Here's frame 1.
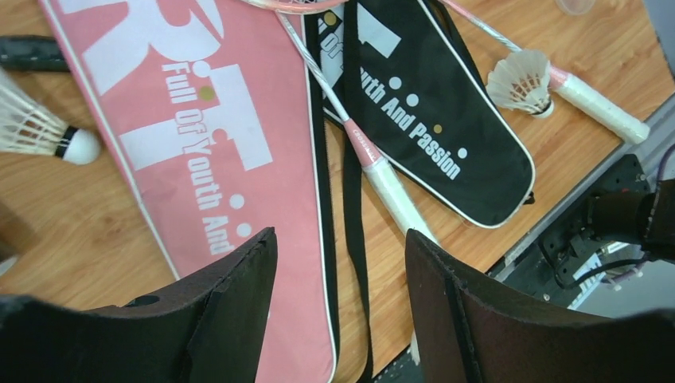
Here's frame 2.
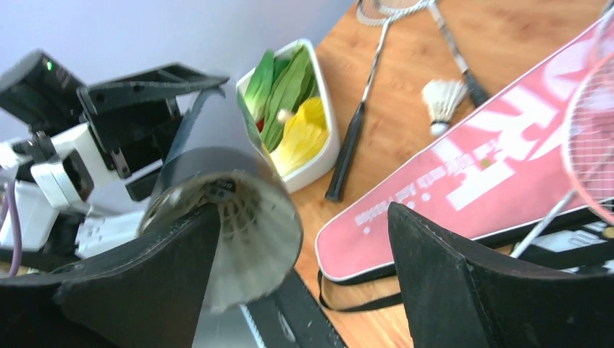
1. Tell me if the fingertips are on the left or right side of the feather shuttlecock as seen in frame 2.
left
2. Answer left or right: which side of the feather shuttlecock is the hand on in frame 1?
left
